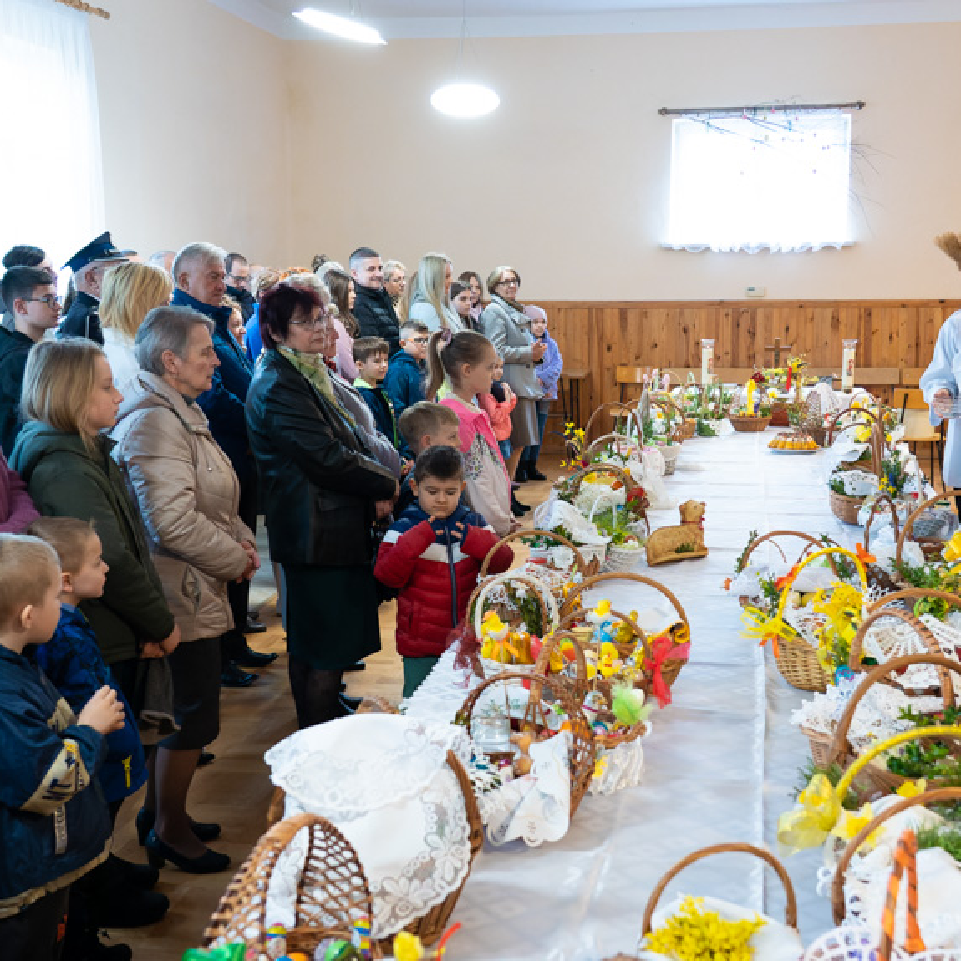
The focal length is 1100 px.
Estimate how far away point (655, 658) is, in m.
2.24
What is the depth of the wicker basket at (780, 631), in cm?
228.7
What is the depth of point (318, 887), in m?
1.32
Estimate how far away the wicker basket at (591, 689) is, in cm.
195.4
